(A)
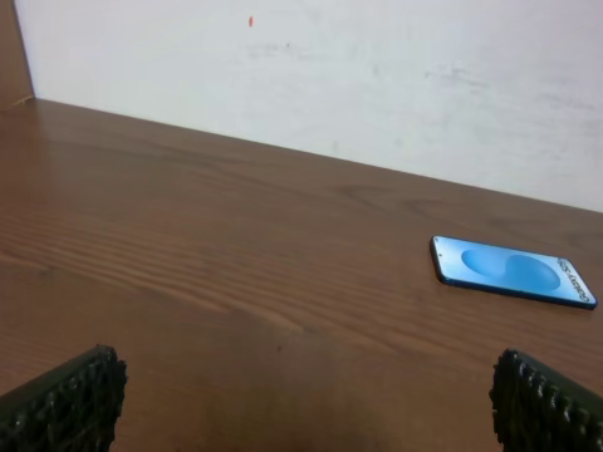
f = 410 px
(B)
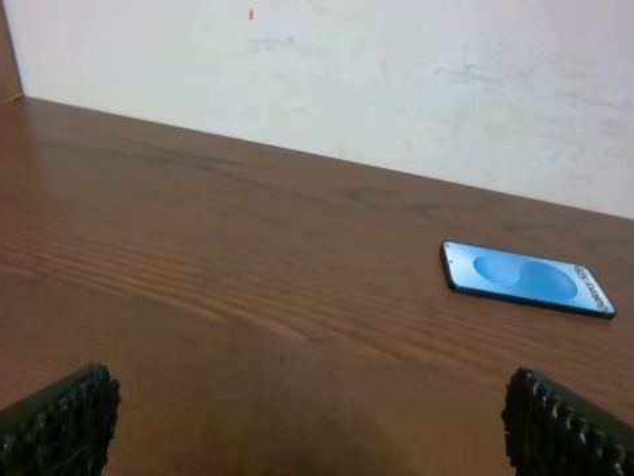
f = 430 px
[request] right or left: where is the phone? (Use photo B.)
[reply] right
